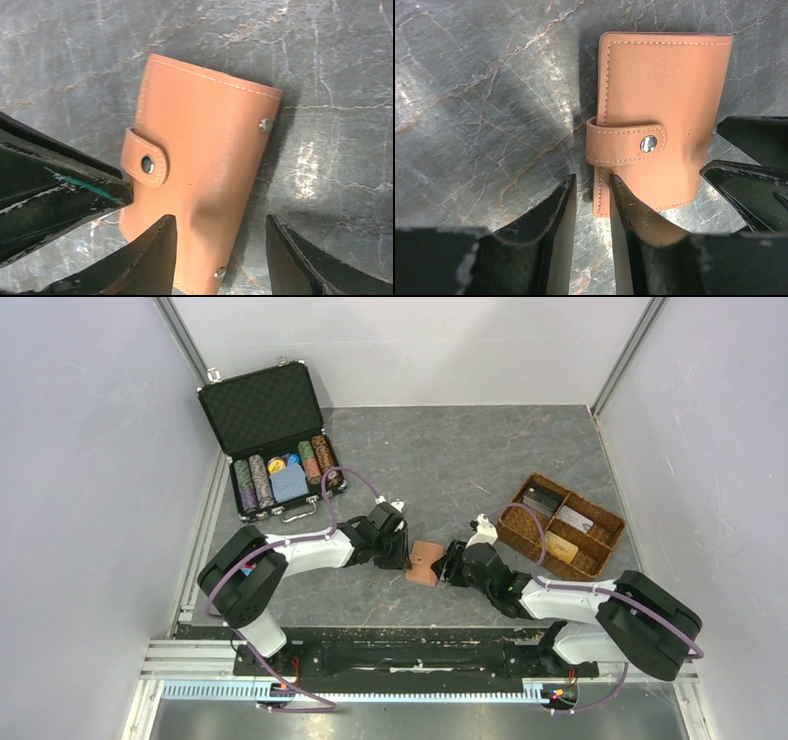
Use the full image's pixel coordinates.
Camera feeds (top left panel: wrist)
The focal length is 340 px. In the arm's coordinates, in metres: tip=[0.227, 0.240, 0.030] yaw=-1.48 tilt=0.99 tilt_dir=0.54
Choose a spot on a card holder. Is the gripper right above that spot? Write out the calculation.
Card holder: pixel (198, 158)
Going straight down, the gripper lands at: (227, 220)
Offset right in the image ~ -0.011 m
Offset up in the image ~ 0.028 m
Image right, in the arm's axes = (cos(yaw), sin(yaw)) = (cos(-1.48), sin(-1.48)) = (0.091, -0.996)
Image up, in the arm's axes = (-sin(yaw), cos(yaw)) = (0.996, 0.091)
Move = offset right * image right + offset up * image up = -0.011 * (0.091, -0.996) + 0.028 * (0.996, 0.091) = (0.027, 0.014) m
Goal = tip + move = (0.227, 0.240) + (0.027, 0.014) = (0.254, 0.254) m
Length of the move = sqrt(0.027**2 + 0.014**2) = 0.030 m
Lined up (within 0.02 m)? 0.030 >= 0.02, so no
